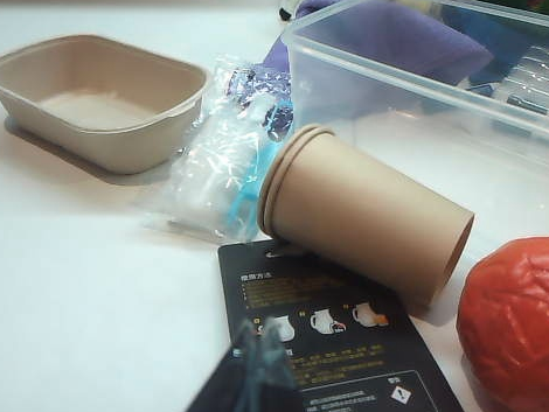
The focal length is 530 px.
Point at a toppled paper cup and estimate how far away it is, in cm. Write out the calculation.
Position in the image: (367, 214)
Endpoints: (346, 267), (399, 171)
Size in the image = √((399 − 346)² + (267 − 171)²) = 110 px
Real size ≈ 5.9 cm
Depth = focal length × real size / size in the image = 530 × 5.9 / 110 = 28.4 cm
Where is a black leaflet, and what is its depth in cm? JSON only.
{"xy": [331, 335], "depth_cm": 25.8}
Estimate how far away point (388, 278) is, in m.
0.272
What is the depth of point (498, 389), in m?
0.210
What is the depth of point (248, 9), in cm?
67.9
